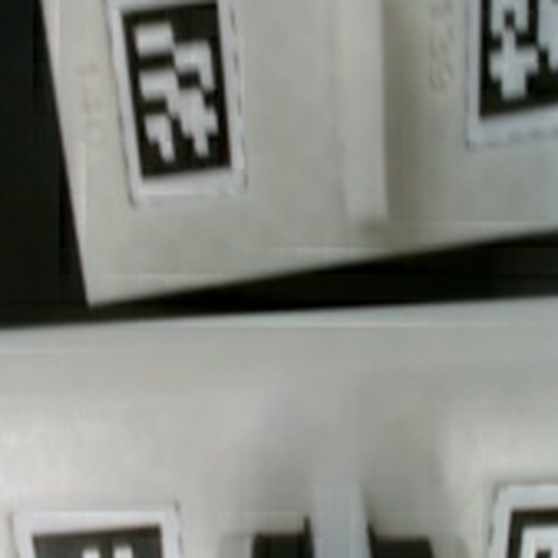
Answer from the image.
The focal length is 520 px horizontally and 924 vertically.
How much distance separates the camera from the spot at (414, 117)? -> 11.2 centimetres.
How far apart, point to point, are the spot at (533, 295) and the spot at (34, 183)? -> 12.5 centimetres.
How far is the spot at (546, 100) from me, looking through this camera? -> 11.2 centimetres.
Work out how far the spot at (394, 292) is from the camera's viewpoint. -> 13.2 centimetres.
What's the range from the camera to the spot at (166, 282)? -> 12.2 centimetres.
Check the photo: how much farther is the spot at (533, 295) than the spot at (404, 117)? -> 2.0 centimetres.
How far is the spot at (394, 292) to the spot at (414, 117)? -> 3.0 centimetres.
